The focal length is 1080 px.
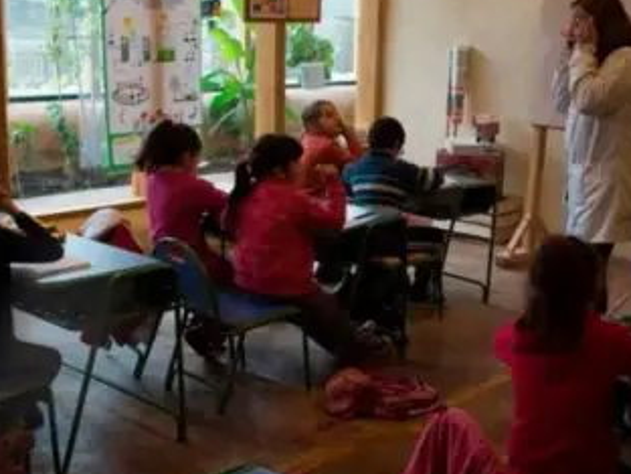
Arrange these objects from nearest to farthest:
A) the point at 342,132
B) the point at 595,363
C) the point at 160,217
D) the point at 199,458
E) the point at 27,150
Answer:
the point at 595,363 < the point at 199,458 < the point at 160,217 < the point at 342,132 < the point at 27,150

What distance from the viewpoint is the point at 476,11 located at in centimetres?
668

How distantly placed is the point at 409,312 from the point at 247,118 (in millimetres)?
2517

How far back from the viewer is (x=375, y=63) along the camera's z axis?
7160 mm

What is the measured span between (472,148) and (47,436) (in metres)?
3.48

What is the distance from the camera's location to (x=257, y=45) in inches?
255

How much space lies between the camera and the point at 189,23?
5.77 m

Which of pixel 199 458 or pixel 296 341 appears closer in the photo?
pixel 199 458

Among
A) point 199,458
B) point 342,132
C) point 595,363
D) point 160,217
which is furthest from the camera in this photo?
point 342,132

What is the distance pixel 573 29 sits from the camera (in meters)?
4.03

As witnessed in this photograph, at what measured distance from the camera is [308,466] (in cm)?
347

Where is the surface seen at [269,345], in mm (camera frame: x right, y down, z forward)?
(-194, 469, 4682)

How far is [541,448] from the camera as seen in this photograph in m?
2.28

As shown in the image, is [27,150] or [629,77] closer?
[629,77]

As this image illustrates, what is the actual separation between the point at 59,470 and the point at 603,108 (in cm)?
230

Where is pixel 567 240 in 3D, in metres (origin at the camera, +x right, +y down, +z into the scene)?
(0.55, 0.01, 2.30)

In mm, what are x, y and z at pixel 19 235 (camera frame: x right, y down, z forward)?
(-826, -1, 3108)

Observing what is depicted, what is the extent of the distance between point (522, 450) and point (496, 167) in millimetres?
4115

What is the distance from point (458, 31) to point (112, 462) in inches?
164

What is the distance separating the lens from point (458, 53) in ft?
22.0

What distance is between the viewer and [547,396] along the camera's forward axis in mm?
2258

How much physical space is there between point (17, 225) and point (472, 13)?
4055 millimetres
